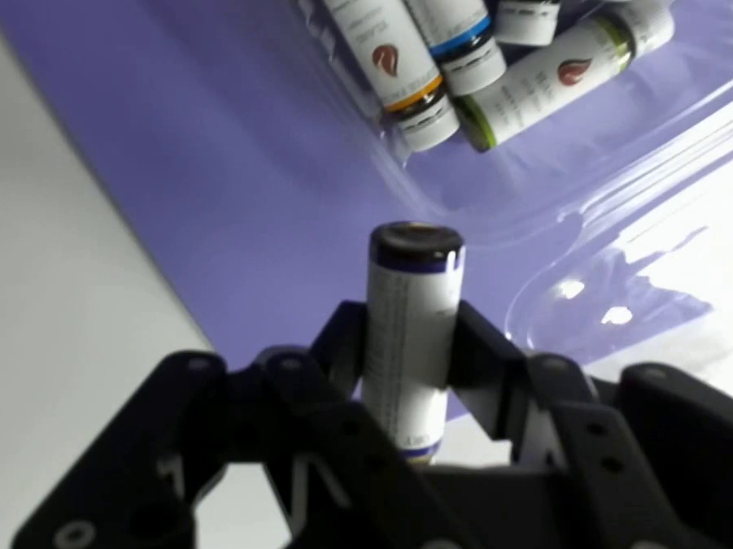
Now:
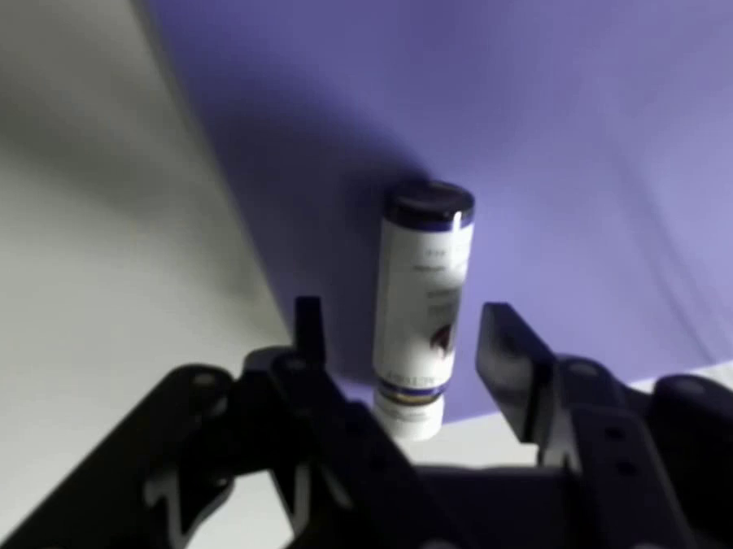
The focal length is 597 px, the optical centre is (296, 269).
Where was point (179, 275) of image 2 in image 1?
hidden
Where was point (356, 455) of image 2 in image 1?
on the gripper
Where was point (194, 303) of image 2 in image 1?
hidden
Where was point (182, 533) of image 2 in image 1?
on the gripper
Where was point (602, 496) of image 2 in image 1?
on the gripper
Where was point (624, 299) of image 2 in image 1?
hidden
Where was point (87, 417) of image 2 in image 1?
hidden
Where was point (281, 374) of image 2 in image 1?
on the gripper
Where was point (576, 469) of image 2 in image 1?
on the gripper
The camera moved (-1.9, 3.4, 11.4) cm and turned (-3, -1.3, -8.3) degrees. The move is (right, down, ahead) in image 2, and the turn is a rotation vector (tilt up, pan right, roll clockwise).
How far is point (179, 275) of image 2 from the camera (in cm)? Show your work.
Match in image 1: hidden, so can't triangulate
Depth by eye ~ 19.0 cm
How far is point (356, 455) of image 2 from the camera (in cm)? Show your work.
Match in image 1: it moves with the camera, so can't triangulate
Depth by eye ~ 9.0 cm
